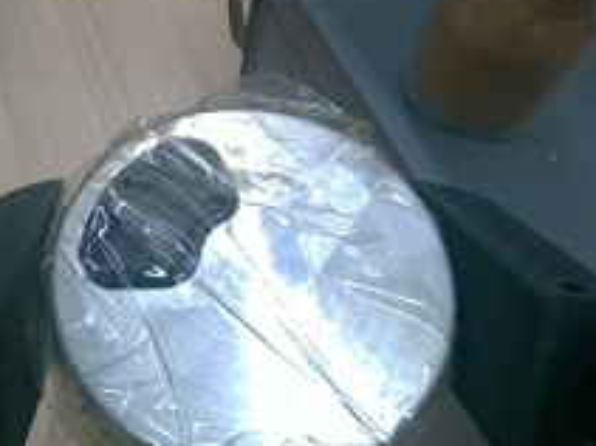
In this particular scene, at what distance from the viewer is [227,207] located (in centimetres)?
8.8

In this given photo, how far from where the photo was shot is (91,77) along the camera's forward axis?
0.501m

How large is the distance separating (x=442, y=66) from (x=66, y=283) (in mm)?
274

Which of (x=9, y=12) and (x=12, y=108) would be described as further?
(x=9, y=12)

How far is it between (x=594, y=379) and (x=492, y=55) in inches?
9.62

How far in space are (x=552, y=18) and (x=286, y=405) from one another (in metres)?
0.253

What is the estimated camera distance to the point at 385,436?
8.3 centimetres

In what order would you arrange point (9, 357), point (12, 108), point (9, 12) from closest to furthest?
point (9, 357), point (12, 108), point (9, 12)

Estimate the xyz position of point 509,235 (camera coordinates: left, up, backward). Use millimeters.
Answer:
(-29, -2, -94)

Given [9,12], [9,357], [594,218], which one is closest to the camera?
[9,357]

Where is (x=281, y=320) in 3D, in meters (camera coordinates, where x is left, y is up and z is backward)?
(0.003, -0.013, -0.085)

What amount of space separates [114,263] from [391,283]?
3.9 centimetres

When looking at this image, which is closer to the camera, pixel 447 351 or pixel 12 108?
pixel 447 351

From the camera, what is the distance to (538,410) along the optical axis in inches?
3.31

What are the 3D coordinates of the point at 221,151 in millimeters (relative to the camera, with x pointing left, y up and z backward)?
(11, 11, -90)

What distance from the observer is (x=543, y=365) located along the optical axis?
8.2 centimetres

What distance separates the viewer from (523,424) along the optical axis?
0.281 ft

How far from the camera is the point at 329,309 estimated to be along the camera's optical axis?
0.087 meters

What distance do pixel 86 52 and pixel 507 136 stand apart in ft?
1.174

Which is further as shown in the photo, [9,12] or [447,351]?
[9,12]

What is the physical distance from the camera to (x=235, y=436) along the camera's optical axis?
3.11 inches

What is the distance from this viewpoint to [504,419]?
8.9cm

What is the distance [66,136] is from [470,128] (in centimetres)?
30.1
